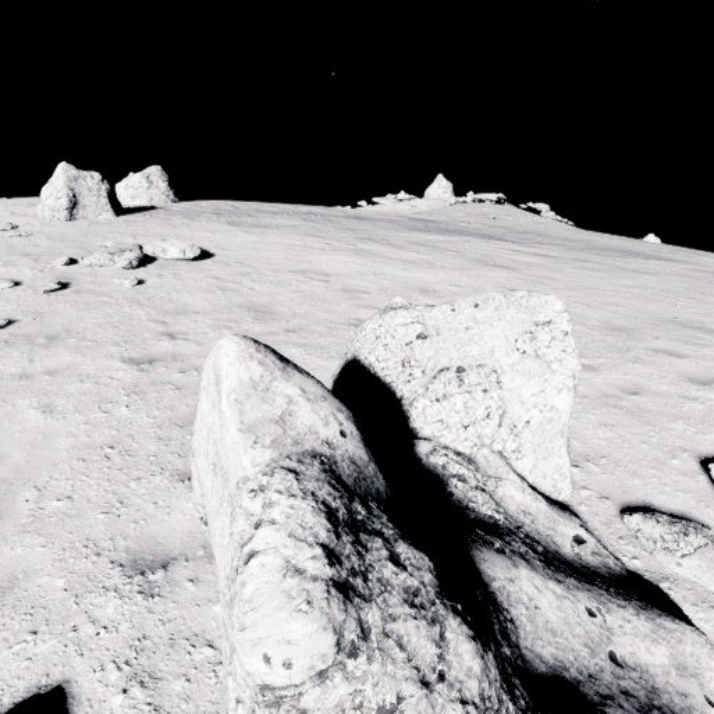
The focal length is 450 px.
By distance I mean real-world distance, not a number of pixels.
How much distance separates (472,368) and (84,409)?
17.5 feet

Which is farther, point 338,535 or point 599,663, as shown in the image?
point 599,663

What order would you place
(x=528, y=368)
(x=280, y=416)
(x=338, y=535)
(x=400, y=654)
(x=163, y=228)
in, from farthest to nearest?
1. (x=163, y=228)
2. (x=528, y=368)
3. (x=280, y=416)
4. (x=338, y=535)
5. (x=400, y=654)

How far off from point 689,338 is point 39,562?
11061mm

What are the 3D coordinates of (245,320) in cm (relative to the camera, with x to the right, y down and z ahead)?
(-233, -75, 915)

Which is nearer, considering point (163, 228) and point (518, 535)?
point (518, 535)

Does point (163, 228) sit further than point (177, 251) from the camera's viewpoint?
Yes

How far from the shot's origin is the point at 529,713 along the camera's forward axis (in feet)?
7.30

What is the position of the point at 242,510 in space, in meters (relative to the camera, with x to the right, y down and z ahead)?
(-0.52, 0.69, 1.95)

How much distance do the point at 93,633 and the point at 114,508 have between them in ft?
4.50

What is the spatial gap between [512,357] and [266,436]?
11.2 feet

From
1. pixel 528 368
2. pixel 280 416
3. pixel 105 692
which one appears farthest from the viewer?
pixel 528 368

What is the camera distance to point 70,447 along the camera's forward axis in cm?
542

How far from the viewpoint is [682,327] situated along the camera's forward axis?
9.75 m

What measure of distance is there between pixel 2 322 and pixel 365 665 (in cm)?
1006

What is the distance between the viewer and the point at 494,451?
4713 mm

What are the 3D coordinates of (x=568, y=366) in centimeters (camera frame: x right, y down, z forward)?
(221, 11, 484)

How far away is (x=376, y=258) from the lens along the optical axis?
14.5 meters

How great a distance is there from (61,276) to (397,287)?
8.95 m

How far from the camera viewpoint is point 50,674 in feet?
10.5

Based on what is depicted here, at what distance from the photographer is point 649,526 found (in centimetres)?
455

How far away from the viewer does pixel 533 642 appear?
2.77m

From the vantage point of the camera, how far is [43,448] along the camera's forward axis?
538 centimetres
